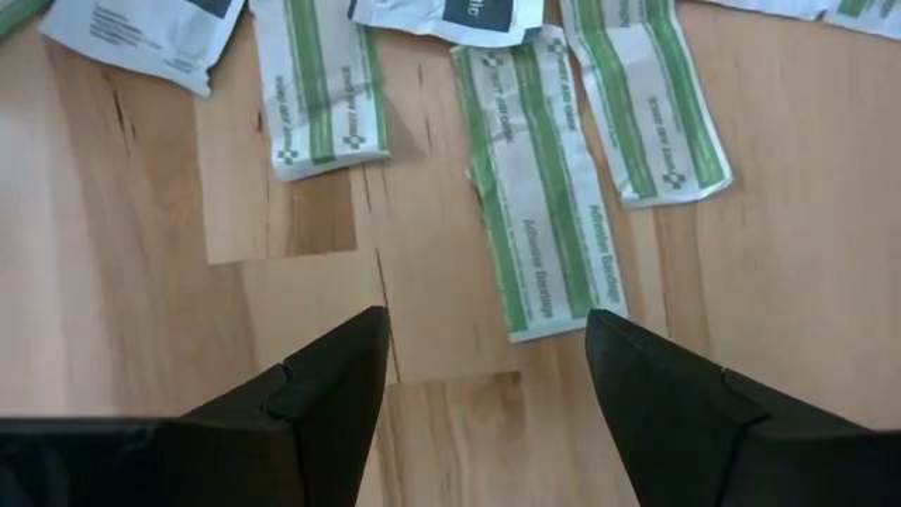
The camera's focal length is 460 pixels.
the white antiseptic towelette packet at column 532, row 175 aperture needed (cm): 3.5
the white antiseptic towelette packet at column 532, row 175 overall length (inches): 3.3
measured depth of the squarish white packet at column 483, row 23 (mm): 133
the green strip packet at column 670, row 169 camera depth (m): 0.132
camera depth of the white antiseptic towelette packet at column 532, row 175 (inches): 5.2
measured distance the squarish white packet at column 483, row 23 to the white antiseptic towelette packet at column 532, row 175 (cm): 4.7
